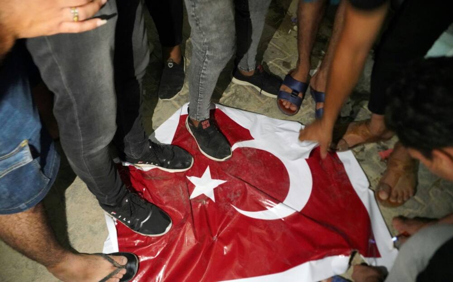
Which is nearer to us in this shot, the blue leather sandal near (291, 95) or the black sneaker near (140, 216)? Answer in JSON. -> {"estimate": "black sneaker"}
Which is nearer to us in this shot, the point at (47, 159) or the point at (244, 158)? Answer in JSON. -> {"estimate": "point at (47, 159)"}
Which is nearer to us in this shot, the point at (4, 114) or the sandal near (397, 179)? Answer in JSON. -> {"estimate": "point at (4, 114)"}
